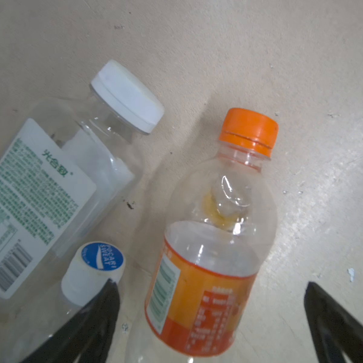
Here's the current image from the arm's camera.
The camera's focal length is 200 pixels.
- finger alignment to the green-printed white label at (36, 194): left: 9.8 cm, then up: 2.7 cm
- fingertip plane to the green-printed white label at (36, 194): 3.9 cm
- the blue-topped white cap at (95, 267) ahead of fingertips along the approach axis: 2.1 cm
